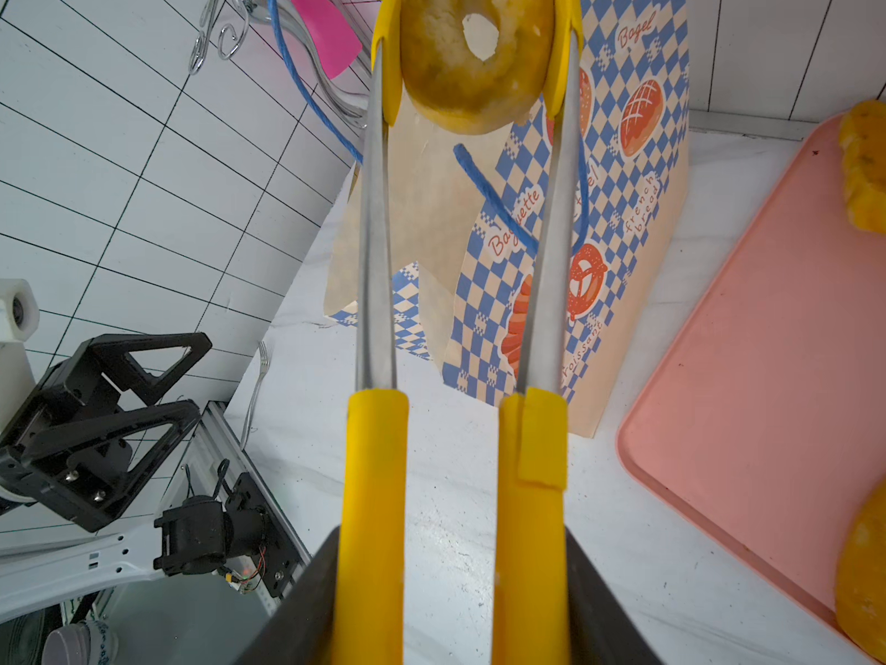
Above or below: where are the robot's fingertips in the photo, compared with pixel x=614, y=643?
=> above
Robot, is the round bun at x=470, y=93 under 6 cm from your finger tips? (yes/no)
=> no
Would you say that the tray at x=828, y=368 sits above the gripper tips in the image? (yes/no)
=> yes
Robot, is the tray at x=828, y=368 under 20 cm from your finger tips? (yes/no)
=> no
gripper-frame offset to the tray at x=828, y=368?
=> 31.9 cm right, then 7.8 cm down, then 21.0 cm forward
